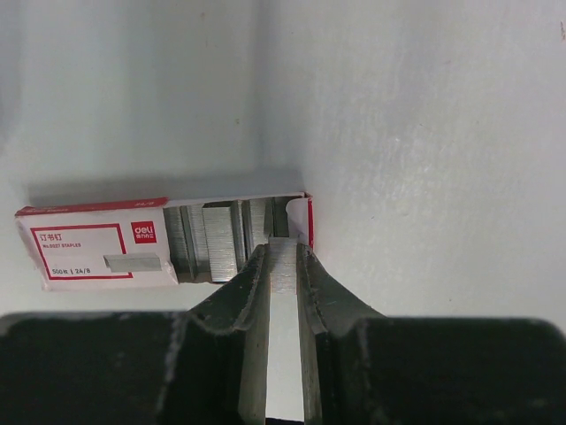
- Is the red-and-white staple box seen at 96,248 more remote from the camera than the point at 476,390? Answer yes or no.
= Yes
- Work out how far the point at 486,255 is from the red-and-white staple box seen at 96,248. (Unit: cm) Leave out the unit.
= 16.9
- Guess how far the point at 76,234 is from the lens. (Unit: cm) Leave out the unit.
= 14.5
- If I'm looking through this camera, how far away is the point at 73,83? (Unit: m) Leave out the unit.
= 0.134
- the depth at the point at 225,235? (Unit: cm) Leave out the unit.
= 14.4
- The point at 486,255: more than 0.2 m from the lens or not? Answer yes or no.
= No
